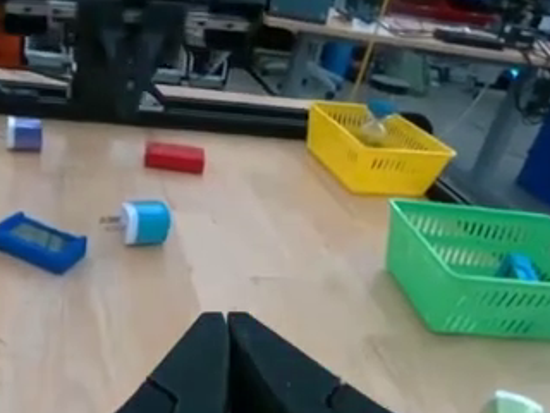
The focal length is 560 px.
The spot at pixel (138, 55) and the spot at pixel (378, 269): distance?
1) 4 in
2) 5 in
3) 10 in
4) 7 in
3
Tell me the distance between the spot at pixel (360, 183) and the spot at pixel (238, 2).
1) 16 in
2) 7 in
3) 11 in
3
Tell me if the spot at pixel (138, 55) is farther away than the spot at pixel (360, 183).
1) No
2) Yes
1
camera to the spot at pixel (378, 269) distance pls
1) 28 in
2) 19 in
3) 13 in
2
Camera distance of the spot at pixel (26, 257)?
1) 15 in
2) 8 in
1
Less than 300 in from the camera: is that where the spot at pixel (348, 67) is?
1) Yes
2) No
1
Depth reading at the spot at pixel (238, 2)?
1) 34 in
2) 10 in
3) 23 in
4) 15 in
4
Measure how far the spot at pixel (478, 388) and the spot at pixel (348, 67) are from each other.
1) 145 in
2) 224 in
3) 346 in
1
